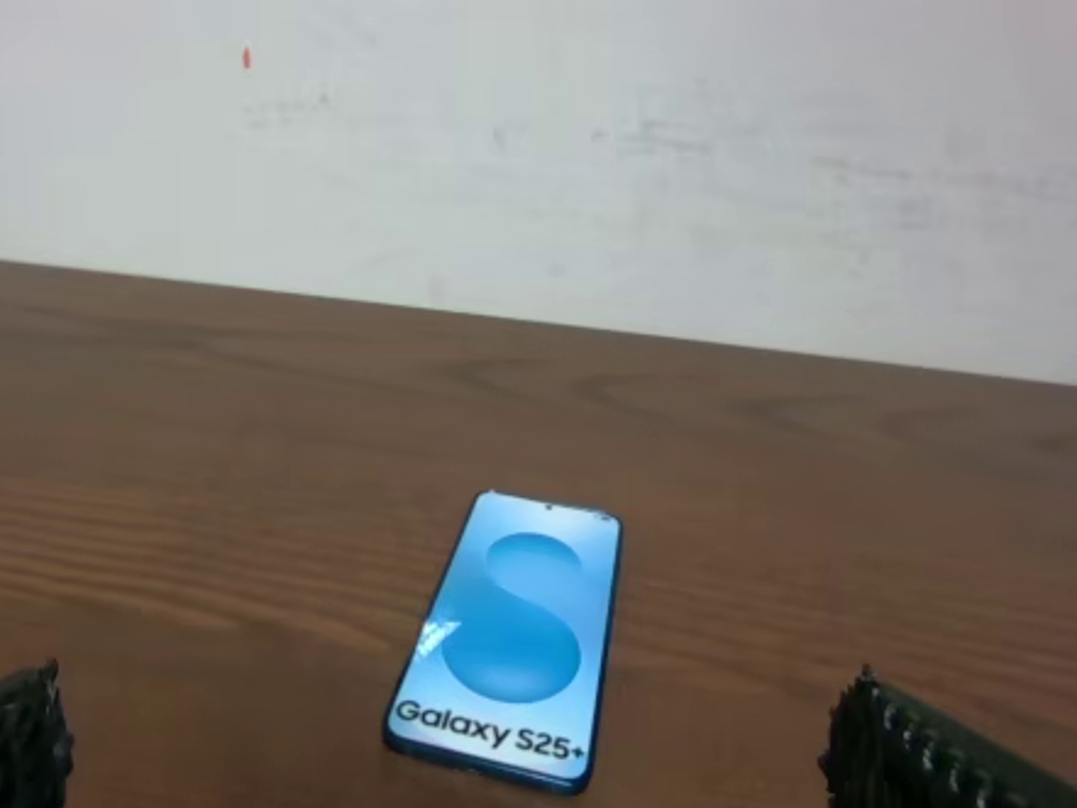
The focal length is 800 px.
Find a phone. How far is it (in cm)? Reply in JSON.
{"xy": [494, 706], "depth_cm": 29.1}
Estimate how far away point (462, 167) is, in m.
0.556
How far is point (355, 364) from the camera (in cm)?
52.8
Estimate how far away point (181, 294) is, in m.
0.600
